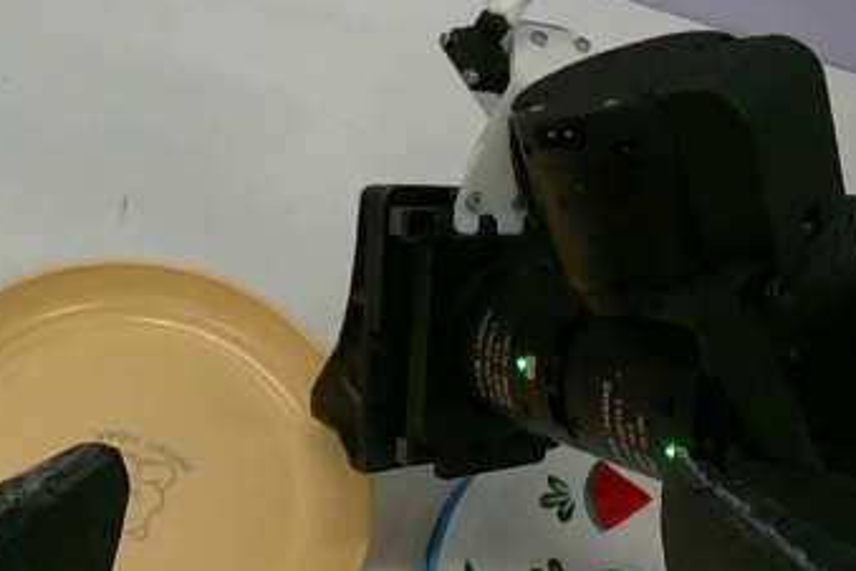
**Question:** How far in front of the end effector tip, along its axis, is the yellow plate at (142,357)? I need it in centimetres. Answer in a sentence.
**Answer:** Along where the gripper points, the separation between its tips and the yellow plate is 19.9 cm.

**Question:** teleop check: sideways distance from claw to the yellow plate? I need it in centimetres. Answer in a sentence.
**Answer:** Laterally, the yellow plate lies away from the gripper tips by 12.2 cm to the left.

